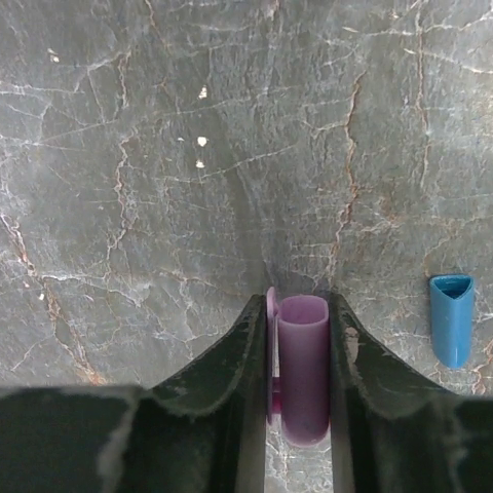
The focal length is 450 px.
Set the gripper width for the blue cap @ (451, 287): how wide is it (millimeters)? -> About 12 mm, judging by the image.
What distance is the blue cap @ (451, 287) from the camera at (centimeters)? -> About 13.7 cm from the camera.
